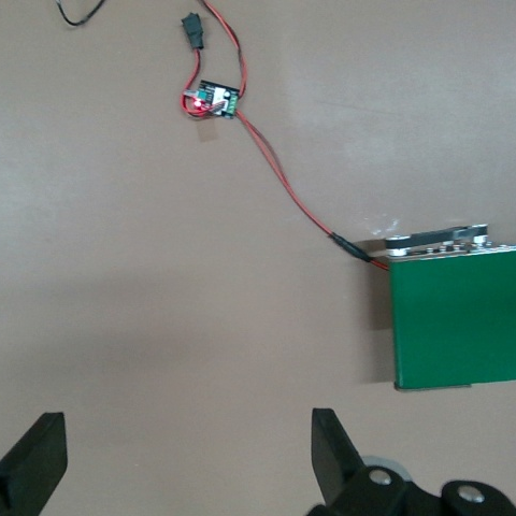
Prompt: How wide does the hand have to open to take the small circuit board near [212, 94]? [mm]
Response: 32 mm.

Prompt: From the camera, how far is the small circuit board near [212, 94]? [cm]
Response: 49.7 cm.

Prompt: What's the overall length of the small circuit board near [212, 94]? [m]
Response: 0.061 m.

